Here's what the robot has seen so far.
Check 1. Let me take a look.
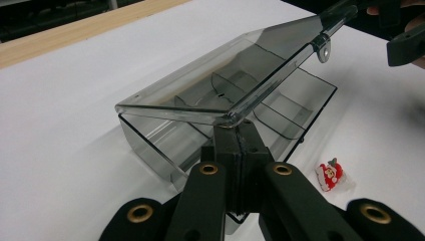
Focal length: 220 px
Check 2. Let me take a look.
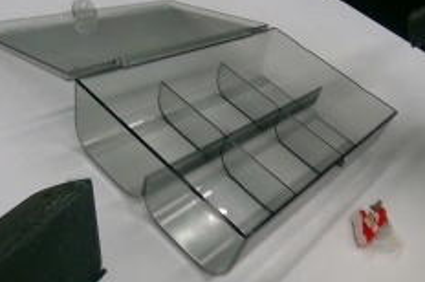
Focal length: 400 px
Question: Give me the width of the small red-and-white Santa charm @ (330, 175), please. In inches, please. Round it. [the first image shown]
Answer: The small red-and-white Santa charm @ (330, 175) is approximately 1 in in width.

